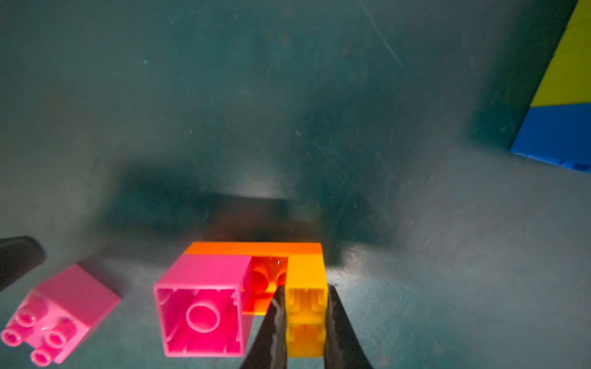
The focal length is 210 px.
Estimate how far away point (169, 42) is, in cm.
9.2
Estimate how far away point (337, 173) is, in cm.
10.2
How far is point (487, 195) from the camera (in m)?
0.101
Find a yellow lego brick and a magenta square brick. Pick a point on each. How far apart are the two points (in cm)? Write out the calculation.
Yellow lego brick: pixel (306, 287), depth ≈ 7.3 cm
Magenta square brick: pixel (202, 292), depth ≈ 8.3 cm
Gap across the image ≈ 4.2 cm
Depth gap = 8.3 - 7.3 = 1.0 cm
Distance = sqrt(gap across the image^2 + depth gap^2) = sqrt(4.2^2 + 1.0^2) = 4.3 cm
